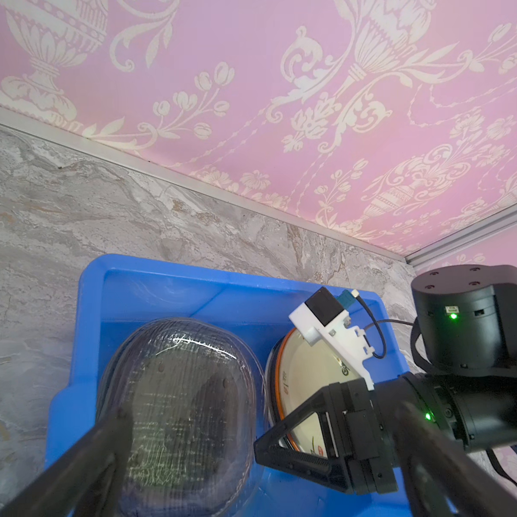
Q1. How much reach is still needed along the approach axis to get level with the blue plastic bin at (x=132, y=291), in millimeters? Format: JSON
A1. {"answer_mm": 125}

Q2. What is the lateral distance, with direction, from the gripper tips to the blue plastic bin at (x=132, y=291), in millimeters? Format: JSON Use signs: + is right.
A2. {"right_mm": -100}

